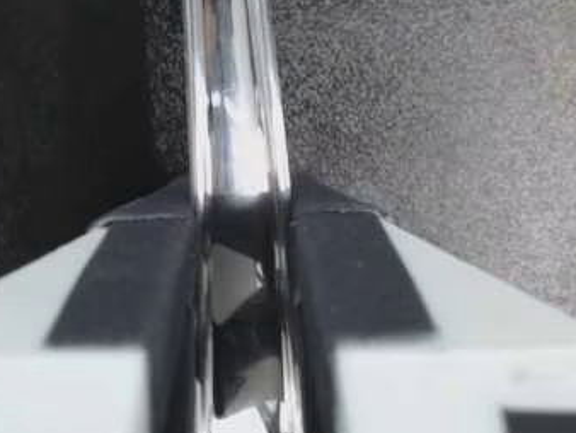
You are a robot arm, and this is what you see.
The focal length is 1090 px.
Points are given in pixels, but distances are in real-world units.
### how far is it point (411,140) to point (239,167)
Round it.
~6 cm

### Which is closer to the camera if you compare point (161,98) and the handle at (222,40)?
the handle at (222,40)

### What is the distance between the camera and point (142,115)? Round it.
~17 cm

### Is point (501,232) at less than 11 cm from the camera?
no

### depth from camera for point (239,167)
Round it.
~12 cm

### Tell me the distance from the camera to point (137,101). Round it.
~17 cm

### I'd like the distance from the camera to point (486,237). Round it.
~18 cm

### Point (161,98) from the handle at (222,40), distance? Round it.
~5 cm

